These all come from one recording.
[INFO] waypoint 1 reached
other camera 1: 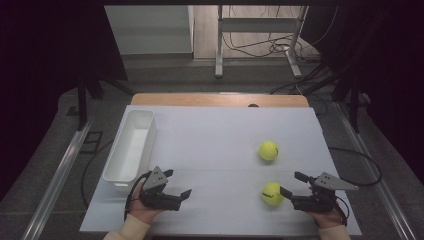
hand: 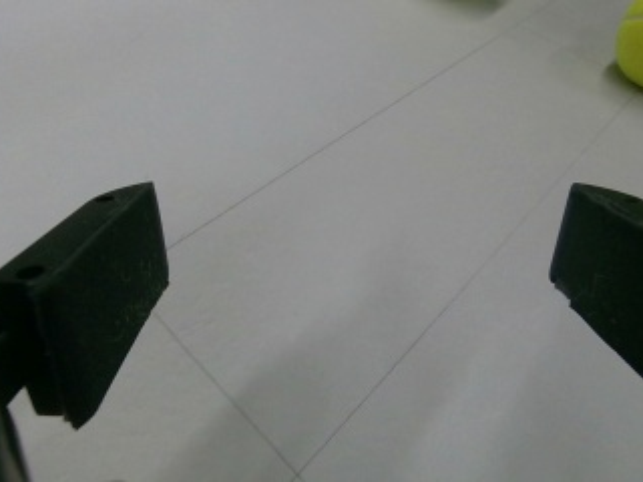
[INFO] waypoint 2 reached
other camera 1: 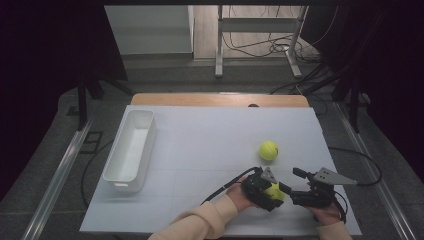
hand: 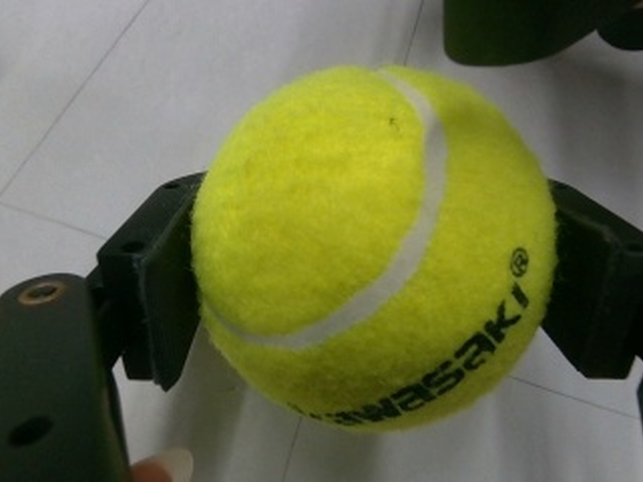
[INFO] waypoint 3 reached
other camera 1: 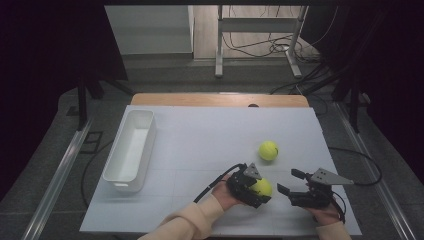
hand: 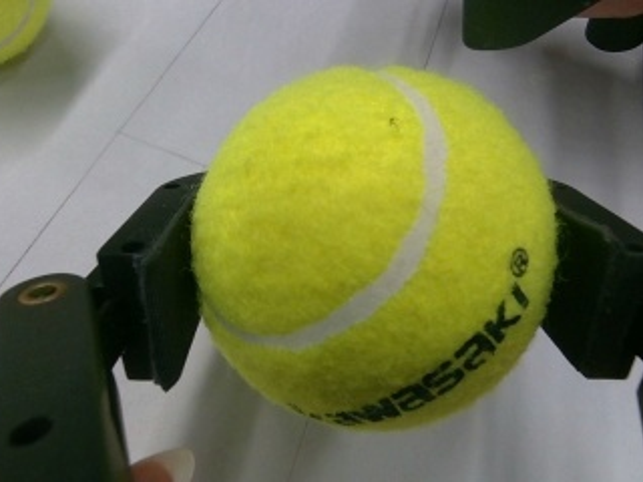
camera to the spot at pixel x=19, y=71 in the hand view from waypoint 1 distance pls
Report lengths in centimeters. About 22.0 centimeters from the camera.
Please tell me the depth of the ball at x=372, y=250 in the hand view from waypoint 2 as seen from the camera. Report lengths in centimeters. That's 4.9 centimeters.
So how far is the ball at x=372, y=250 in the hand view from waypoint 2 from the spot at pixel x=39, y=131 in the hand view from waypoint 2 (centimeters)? Straight line: 12.1 centimeters.
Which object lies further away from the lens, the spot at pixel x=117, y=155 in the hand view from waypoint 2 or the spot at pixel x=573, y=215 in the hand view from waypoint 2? Looks like the spot at pixel x=117, y=155 in the hand view from waypoint 2.
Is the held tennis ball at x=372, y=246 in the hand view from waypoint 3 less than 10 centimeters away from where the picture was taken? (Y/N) Y
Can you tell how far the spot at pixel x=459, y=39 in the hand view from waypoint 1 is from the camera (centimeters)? Its depth is about 28.4 centimeters.
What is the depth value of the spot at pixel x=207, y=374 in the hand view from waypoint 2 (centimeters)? Close to 10.5 centimeters.
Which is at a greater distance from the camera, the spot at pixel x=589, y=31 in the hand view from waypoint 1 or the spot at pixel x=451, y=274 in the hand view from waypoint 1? The spot at pixel x=589, y=31 in the hand view from waypoint 1.
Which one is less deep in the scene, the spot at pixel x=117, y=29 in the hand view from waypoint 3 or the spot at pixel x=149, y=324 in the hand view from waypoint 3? The spot at pixel x=149, y=324 in the hand view from waypoint 3.
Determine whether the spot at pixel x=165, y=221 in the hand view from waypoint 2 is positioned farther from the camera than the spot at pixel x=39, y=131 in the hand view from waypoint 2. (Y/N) N
